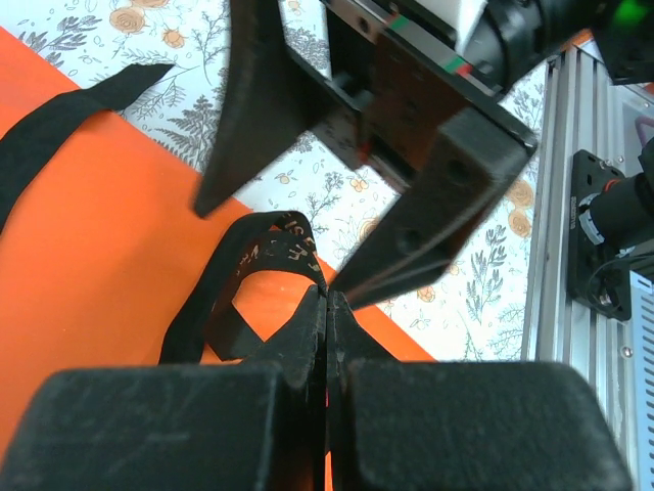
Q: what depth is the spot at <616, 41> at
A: 17.3 centimeters
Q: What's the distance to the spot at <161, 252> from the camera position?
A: 23.4 centimeters
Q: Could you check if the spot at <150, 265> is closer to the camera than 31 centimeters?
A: yes
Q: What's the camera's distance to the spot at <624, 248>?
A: 39.9 centimeters
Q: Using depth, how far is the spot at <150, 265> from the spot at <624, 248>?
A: 43.8 centimeters
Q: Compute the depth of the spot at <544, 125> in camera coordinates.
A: 47.6 centimeters
